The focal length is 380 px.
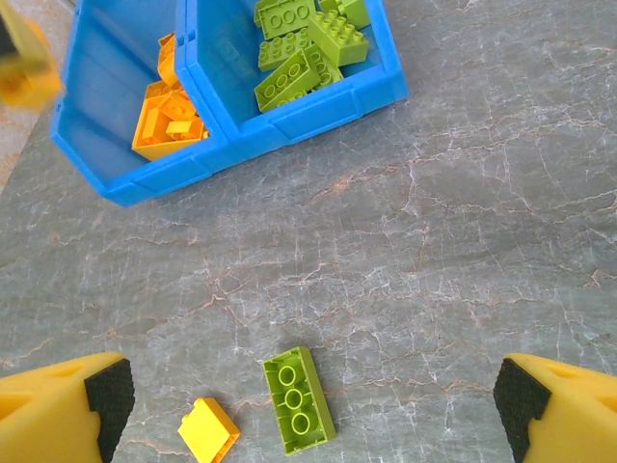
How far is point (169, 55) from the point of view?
41.9 cm

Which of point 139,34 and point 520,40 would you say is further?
point 139,34

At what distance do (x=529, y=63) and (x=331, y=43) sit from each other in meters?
0.170

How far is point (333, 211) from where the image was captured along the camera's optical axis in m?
0.324

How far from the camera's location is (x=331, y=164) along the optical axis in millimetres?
342

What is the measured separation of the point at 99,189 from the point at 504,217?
360 millimetres

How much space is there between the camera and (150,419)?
32.4 cm

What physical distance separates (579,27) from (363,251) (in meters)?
0.245

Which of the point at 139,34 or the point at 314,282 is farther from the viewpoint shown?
the point at 139,34

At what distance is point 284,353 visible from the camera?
0.891ft

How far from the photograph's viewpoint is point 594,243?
24.0 centimetres

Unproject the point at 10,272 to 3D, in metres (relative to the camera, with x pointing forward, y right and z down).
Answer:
(0.481, -0.390, 0.057)

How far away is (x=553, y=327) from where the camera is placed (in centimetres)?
23.4

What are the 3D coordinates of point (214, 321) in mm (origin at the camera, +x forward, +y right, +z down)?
(333, -87, 83)

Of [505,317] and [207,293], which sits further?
[207,293]

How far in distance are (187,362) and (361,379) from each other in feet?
0.516

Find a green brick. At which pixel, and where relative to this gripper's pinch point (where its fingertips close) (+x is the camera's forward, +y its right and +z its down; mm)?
(299, 399), offset (173, -10, 86)

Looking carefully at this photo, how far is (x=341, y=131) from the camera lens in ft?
1.148
